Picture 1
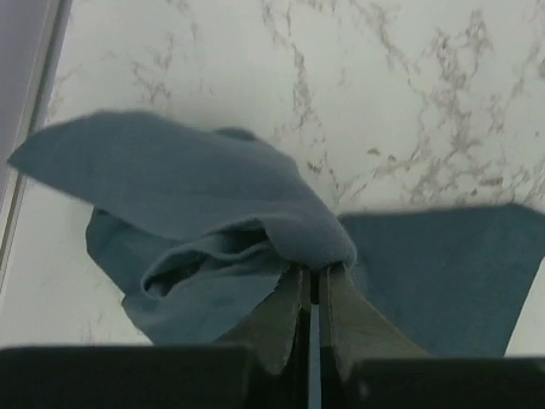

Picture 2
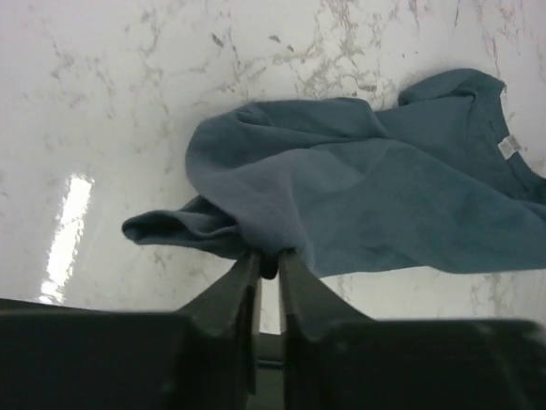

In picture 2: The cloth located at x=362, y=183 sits 0.401 meters from the camera.
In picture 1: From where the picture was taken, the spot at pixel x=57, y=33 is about 0.544 meters away.
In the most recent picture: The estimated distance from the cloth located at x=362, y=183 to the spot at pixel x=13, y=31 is 0.353 meters.
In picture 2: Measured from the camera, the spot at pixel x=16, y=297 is 0.309 meters away.
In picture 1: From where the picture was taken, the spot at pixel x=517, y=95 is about 0.473 meters away.
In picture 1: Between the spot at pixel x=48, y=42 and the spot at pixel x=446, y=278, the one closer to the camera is the spot at pixel x=446, y=278.
